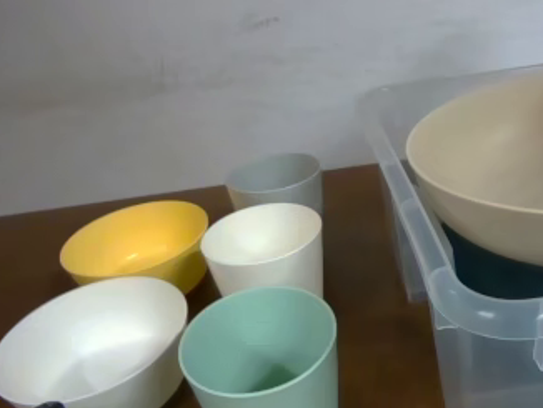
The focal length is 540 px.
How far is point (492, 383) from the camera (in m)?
0.190
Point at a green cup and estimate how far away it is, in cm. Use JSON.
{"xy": [259, 355], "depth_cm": 29.7}
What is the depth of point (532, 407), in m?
0.199
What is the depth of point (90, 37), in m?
0.534
